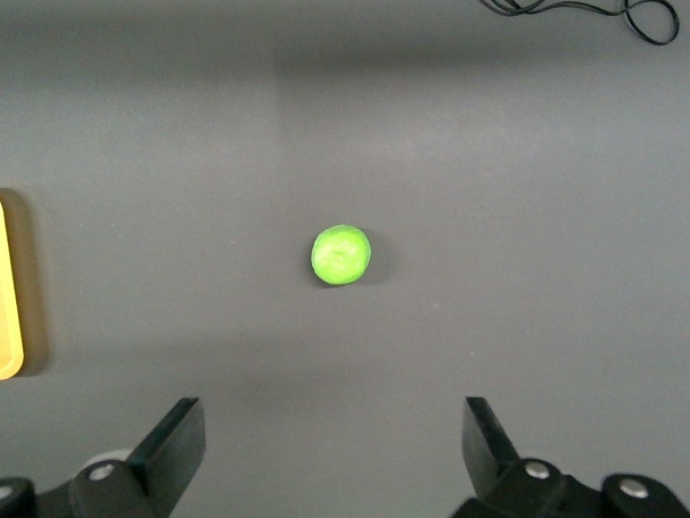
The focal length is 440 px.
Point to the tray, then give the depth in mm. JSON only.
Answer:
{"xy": [0, 290], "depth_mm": 612}

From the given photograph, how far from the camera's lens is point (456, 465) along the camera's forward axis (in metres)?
0.628

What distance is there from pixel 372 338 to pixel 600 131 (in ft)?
1.336

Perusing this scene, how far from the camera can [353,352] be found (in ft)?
2.007

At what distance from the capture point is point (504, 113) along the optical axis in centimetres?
56.5

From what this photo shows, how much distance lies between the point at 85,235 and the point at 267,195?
10.00 inches

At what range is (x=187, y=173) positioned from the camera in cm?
58.6

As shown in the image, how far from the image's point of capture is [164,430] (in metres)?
0.126

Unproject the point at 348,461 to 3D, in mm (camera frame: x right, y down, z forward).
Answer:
(6, 291, 632)

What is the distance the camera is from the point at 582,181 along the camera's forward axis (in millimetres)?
574

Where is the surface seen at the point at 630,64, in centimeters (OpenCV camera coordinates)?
(36.7, -25.1, 55.3)

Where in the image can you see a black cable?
(578, 3)

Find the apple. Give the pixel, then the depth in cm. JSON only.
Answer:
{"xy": [342, 255], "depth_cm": 52.1}

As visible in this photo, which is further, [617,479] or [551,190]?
[551,190]

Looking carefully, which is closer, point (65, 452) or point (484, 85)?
point (484, 85)

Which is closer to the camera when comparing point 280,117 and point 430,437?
point 280,117

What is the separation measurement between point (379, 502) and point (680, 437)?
17.33 inches

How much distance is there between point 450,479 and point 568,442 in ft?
0.583

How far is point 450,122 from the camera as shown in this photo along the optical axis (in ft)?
1.866

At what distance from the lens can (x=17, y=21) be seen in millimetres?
568
